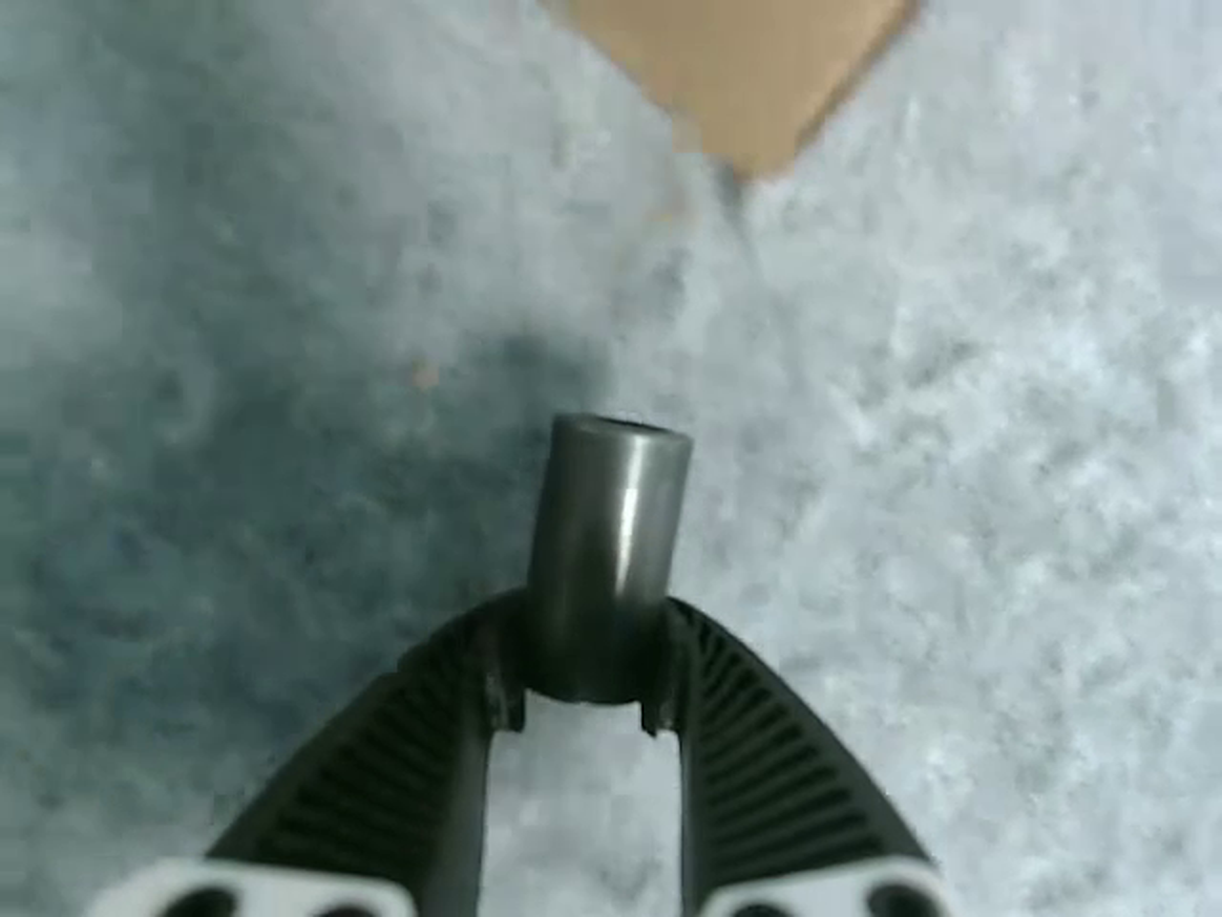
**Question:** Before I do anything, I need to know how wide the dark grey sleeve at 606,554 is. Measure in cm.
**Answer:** That'd be about 1.9 cm.

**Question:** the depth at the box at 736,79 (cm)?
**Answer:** It's roughly 13.4 cm from the lens.

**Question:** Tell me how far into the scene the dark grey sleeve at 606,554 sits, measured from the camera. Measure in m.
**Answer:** Depth: 0.111 m.

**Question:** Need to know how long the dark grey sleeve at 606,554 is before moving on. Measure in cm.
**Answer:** around 3.8 cm

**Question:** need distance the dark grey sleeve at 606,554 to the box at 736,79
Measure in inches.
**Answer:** It comes to 3.0 in.

